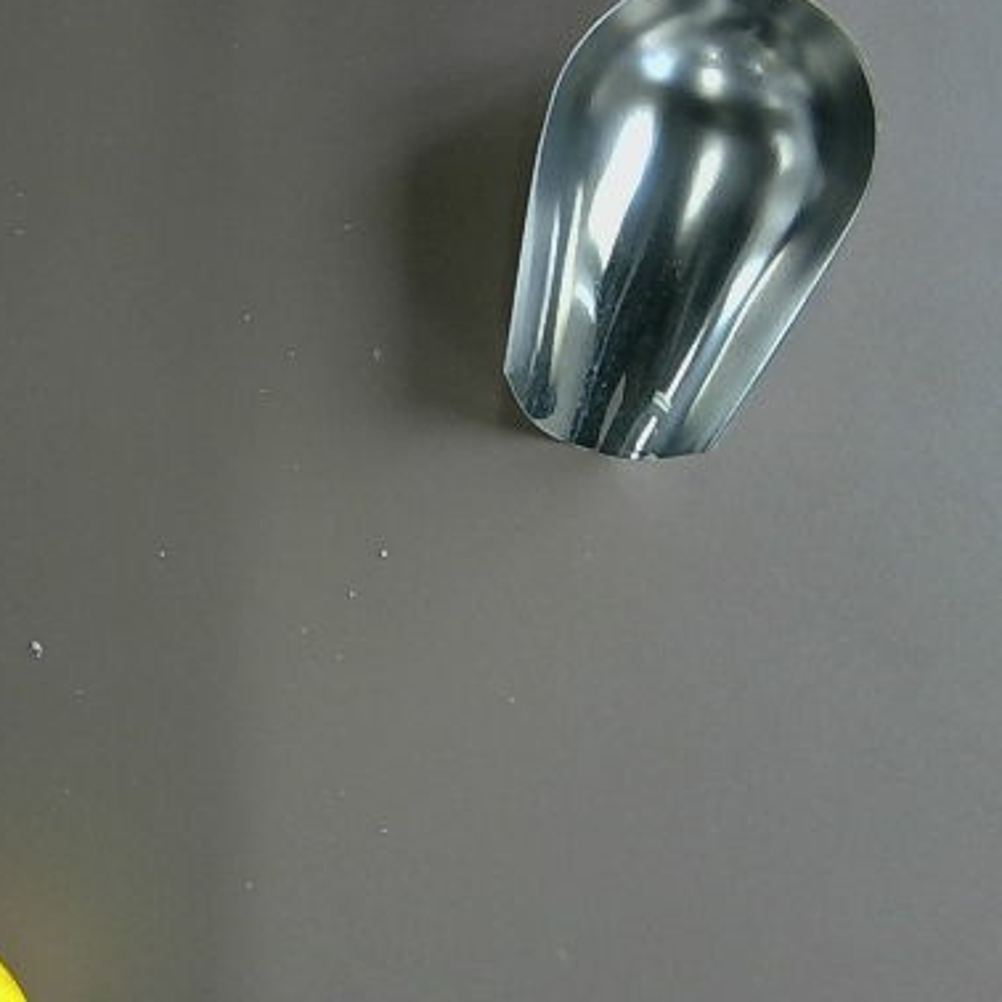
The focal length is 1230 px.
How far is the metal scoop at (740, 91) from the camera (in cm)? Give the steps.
Real span ~ 9.0 cm
Endpoints: (571, 54), (874, 121)
Span in pixels = sqrt((874 - 571)**2 + (121 - 54)**2) = 310 px
Distance = focal length * real span / span in pixels = 1230 * 9.0 / 310 = 35.7 cm
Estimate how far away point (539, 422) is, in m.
0.386
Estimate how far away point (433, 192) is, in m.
0.396
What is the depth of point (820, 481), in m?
0.394
